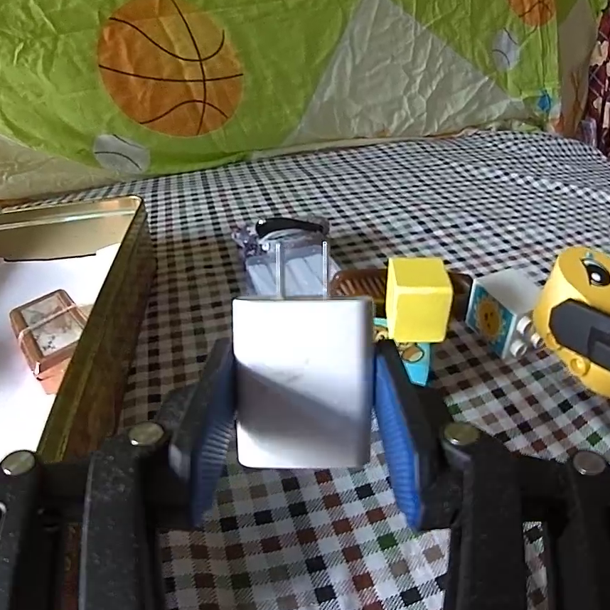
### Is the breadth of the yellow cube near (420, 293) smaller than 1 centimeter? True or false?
False.

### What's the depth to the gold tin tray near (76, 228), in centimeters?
The depth is 30.5 centimeters.

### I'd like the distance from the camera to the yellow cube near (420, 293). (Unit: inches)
Approximately 6.8 inches.

